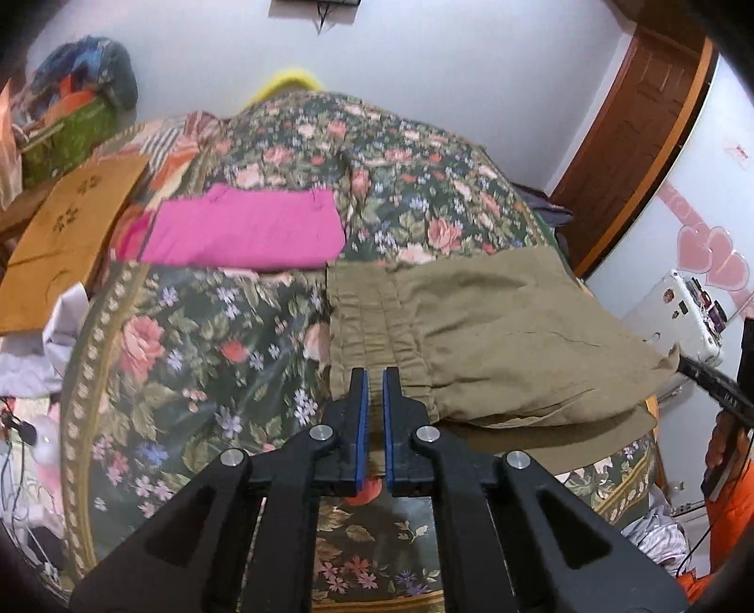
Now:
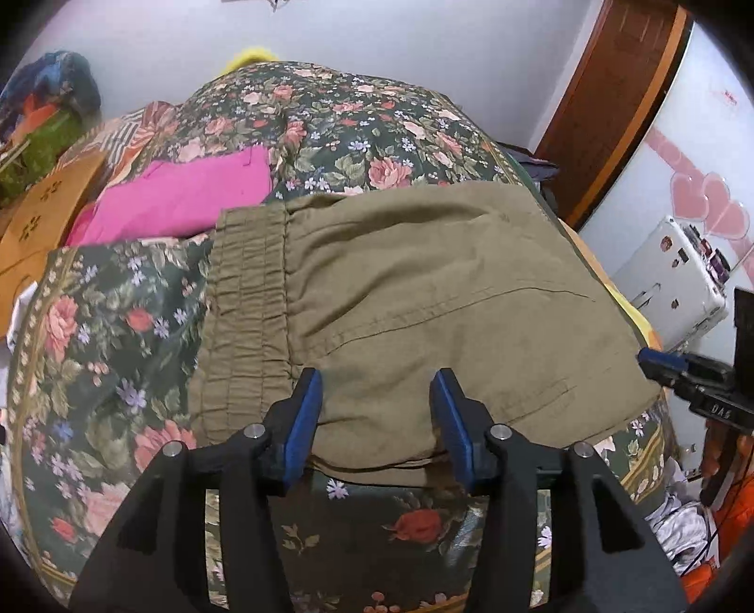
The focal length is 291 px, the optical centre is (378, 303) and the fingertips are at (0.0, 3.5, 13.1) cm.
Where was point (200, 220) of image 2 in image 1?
[278, 258]
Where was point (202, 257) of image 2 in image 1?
[292, 298]
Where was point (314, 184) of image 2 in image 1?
[382, 238]
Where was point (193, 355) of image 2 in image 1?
[294, 388]
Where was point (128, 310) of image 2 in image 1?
[223, 342]
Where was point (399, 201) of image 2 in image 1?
[469, 270]
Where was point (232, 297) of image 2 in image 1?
[356, 350]
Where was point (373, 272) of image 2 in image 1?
[462, 327]
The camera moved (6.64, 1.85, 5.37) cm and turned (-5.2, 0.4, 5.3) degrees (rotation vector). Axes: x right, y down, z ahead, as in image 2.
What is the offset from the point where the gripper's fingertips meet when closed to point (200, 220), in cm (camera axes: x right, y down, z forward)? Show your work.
In image 1: (278, 258)
Lens distortion: too large to triangulate
Depth ~ 24.6 cm
Right of the camera ~ -18.0 cm
Down from the camera ~ -8.4 cm
Offset = (right, down, depth) - fingertips = (-18.0, -8.4, 24.6) - (0.0, 3.5, 13.1) = (-18.0, -11.9, 11.5) cm
Between the fingers? no
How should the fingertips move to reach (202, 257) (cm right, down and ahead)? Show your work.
In image 1: (292, 298)
Lens distortion: too large to triangulate
Depth ~ 21.9 cm
Right of the camera ~ -15.4 cm
Down from the camera ~ -4.1 cm
Offset = (right, down, depth) - fingertips = (-15.4, -4.1, 21.9) - (0.0, 3.5, 13.1) = (-15.4, -7.6, 8.8) cm
Between the fingers? no
